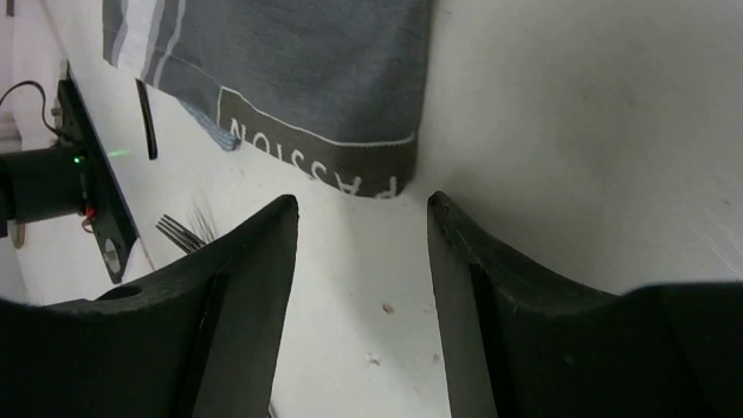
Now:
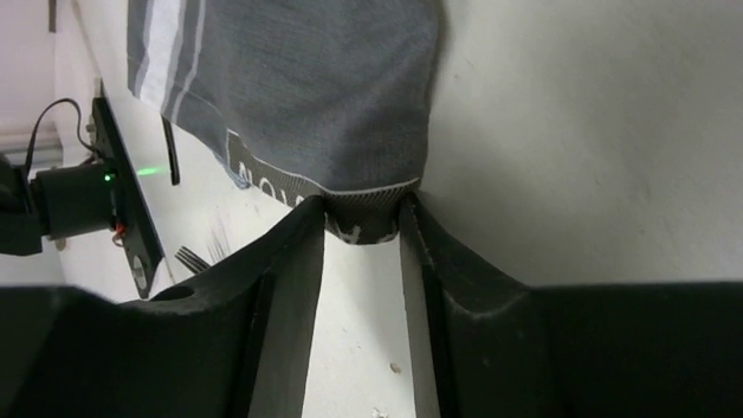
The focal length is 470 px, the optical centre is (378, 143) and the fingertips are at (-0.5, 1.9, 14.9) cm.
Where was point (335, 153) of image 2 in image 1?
[343, 103]
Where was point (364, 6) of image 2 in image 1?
out of view
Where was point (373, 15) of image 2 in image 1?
out of view
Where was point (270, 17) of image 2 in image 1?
out of view
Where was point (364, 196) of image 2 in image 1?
[367, 149]
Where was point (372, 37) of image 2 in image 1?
out of view
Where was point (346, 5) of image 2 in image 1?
out of view
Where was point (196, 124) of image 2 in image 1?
[181, 87]
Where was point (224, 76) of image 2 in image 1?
[220, 30]
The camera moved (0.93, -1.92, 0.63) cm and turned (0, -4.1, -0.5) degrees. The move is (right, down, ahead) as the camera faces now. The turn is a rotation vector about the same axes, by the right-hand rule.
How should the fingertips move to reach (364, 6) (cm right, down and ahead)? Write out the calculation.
Match in image 1: out of view, so can't triangulate
Estimated depth ≈ 13.2 cm
Right of the camera = (x - centre x) × depth / focal length = (364 - 378) × 13.2 / 470 = -0.4 cm
Down from the camera = (y - centre y) × depth / focal length = (6 - 143) × 13.2 / 470 = -3.8 cm
From the fingertips = (right, down, depth) - fingertips = (-0.4, -3.8, 13.2) - (-0.5, 1.9, 14.9) = (0.1, -5.7, -1.7) cm
Would closing now pinch that exact spot? no
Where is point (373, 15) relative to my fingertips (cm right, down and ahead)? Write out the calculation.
Match in image 1: out of view, so can't triangulate
Estimated depth ≈ 13.1 cm
Right of the camera = (x - centre x) × depth / focal length = (373 - 378) × 13.1 / 470 = -0.1 cm
Down from the camera = (y - centre y) × depth / focal length = (15 - 143) × 13.1 / 470 = -3.6 cm
From the fingertips = (right, down, depth) - fingertips = (-0.1, -3.6, 13.1) - (-0.5, 1.9, 14.9) = (0.4, -5.5, -1.8) cm
Would closing now pinch that exact spot? no
